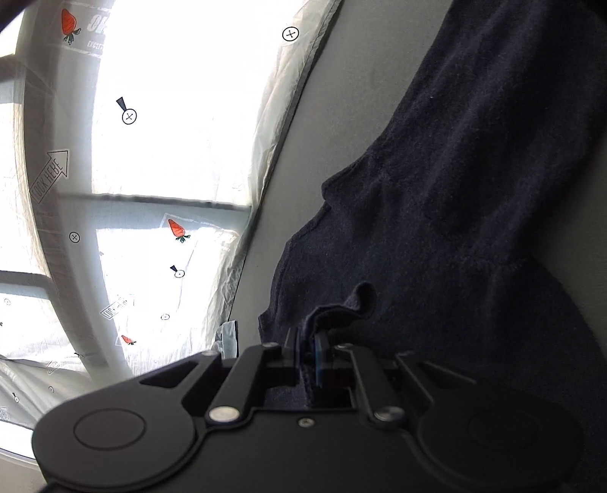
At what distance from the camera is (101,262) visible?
20.62 inches

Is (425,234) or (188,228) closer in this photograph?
(425,234)

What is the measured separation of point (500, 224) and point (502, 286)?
36 millimetres

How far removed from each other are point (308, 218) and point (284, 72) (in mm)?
269

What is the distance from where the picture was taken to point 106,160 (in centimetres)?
38.2

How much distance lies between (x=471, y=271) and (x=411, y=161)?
10.4 cm

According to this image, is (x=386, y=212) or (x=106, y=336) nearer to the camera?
(x=386, y=212)

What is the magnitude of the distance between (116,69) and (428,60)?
0.432 m

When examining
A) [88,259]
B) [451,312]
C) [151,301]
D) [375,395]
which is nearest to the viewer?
[375,395]

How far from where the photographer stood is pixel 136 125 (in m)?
0.365

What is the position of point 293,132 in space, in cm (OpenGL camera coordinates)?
(-3.0, 22.1, -44.4)

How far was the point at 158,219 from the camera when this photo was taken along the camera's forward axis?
515 millimetres

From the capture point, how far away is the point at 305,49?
1.226 ft

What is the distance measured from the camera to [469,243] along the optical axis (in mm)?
153

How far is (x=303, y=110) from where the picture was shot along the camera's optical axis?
41.6 cm

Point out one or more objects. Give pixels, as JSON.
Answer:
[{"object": "arrow", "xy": [51, 175]}]

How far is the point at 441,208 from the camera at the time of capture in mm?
169

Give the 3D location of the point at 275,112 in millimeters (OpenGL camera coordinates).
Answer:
(-62, 266, -449)
